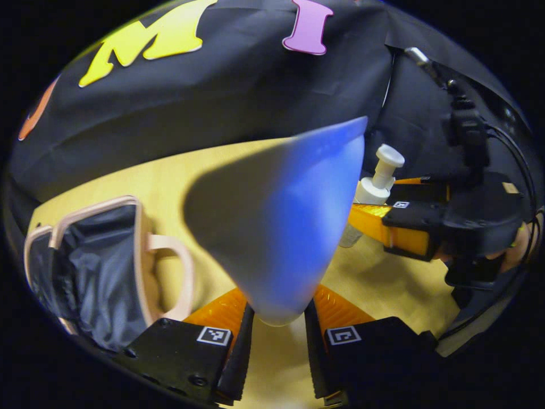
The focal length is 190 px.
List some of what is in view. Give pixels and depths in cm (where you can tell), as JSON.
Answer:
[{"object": "small pink suitcase", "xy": [91, 261]}, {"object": "pump bottle", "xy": [375, 187], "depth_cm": 19.9}, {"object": "pale blue-white tube", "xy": [279, 221]}]

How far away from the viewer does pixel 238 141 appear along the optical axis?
19.46 inches

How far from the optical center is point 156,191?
339 millimetres

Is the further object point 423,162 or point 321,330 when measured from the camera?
point 423,162

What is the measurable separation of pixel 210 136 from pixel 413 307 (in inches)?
26.33

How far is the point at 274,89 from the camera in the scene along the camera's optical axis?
0.405 m

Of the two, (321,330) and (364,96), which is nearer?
(321,330)

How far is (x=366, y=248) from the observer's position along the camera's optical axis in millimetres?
305

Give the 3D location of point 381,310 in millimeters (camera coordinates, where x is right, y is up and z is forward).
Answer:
(184, -208, 216)

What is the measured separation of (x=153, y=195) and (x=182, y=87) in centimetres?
29.6

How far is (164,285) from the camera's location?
197 mm

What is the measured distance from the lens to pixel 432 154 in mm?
566

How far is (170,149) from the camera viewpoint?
0.417 metres

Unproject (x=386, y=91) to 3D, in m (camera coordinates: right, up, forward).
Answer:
(0.467, 0.546, 0.493)

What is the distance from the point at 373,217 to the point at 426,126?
0.704m

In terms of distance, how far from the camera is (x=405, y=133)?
19.96 inches

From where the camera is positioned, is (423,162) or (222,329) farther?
(423,162)

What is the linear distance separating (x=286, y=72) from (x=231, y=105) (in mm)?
190
